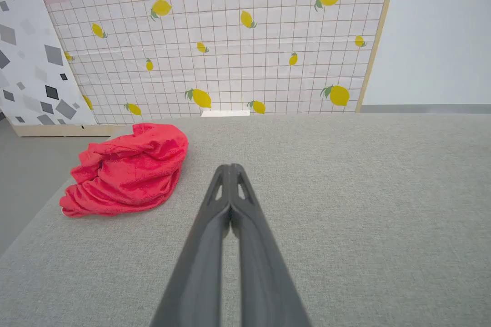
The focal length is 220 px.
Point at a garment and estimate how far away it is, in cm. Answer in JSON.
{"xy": [126, 170], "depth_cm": 28.9}
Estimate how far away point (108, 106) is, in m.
1.101
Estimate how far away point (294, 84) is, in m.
0.926
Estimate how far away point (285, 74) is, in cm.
90.8
